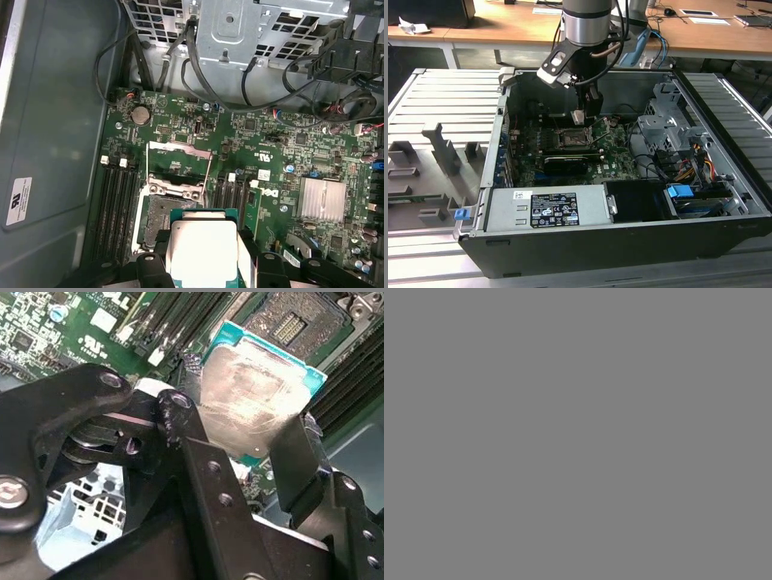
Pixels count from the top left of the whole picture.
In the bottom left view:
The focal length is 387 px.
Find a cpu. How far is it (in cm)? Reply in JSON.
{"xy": [252, 396], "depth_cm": 14.4}
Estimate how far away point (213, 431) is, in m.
0.15
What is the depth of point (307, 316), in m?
0.23
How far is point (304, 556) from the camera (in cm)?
8.6
